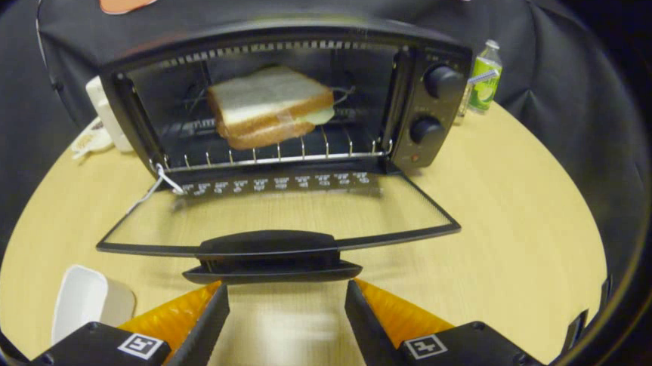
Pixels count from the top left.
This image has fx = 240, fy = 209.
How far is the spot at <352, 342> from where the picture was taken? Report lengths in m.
Close to 0.146 meters.
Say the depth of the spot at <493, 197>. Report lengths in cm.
27.1 centimeters, roughly.
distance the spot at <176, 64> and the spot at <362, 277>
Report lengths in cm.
roughly 26.3 centimeters
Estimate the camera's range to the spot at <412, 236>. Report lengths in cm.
About 15.7 centimeters from the camera.
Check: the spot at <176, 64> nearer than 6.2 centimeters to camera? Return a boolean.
False
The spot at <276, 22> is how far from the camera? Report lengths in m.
About 0.145 meters.
